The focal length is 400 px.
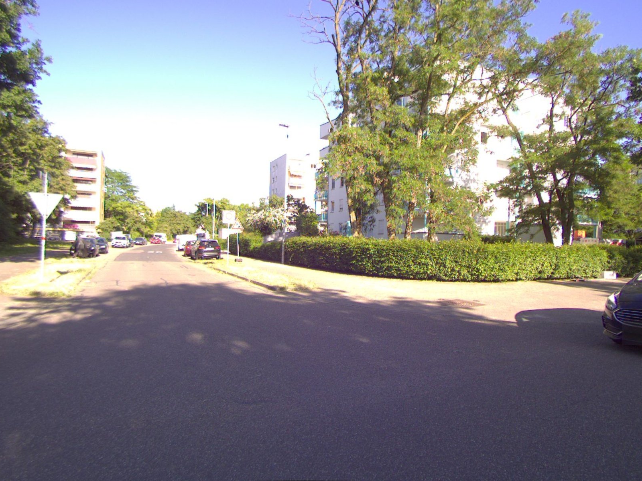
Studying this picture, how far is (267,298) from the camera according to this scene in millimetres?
10518

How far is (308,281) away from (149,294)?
5.57 m

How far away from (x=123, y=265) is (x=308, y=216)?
25.2m

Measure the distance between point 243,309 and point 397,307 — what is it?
3.89 m

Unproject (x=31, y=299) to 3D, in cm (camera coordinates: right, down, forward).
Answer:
(-699, 136, 928)

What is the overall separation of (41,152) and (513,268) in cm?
4174

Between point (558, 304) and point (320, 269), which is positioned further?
point (320, 269)

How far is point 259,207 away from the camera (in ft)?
202

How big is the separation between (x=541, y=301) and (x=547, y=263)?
23.1 feet

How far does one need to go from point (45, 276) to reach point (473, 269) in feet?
50.2

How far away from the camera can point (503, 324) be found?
8.11 m

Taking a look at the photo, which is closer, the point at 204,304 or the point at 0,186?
the point at 204,304

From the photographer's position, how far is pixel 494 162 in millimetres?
39007

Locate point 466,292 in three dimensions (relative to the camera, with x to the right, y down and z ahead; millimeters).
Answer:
(4571, 1561, 12578)

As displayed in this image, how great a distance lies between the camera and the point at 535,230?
104 feet

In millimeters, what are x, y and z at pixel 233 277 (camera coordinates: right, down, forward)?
(-3668, 1472, 16400)

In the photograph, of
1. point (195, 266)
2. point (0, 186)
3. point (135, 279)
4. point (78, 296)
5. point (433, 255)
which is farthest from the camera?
point (0, 186)

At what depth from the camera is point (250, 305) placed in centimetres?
925

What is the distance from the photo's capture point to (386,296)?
38.1 feet

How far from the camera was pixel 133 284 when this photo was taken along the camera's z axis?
1264 cm

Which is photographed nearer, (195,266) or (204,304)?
(204,304)

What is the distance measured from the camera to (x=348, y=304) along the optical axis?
32.7ft

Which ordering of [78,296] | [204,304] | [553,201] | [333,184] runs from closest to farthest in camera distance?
1. [204,304]
2. [78,296]
3. [553,201]
4. [333,184]
